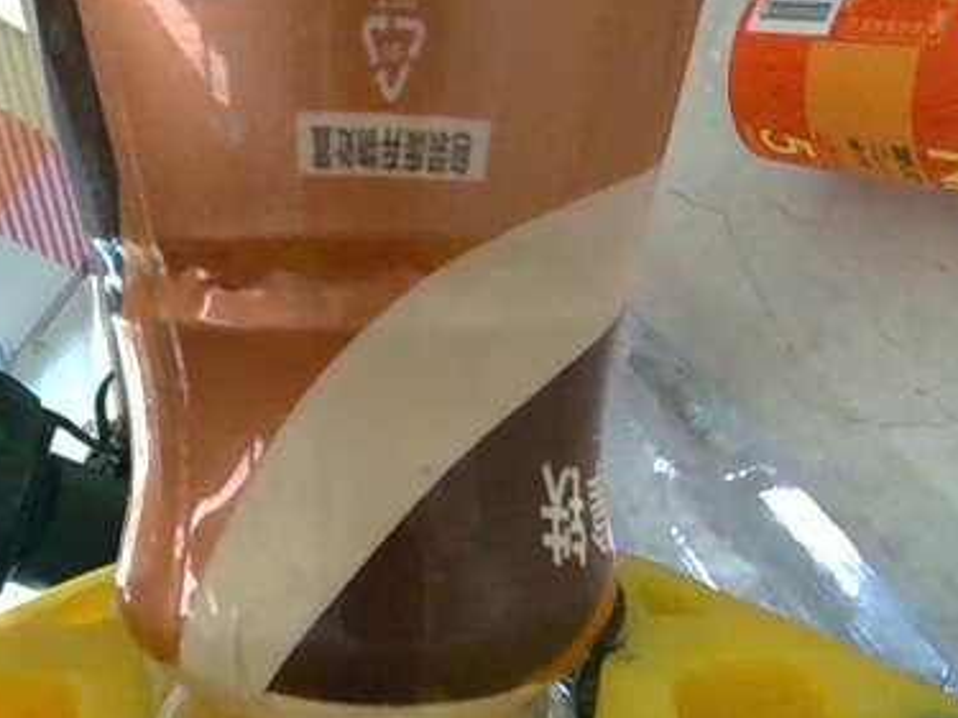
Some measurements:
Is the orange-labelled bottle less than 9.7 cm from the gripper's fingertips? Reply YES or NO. NO
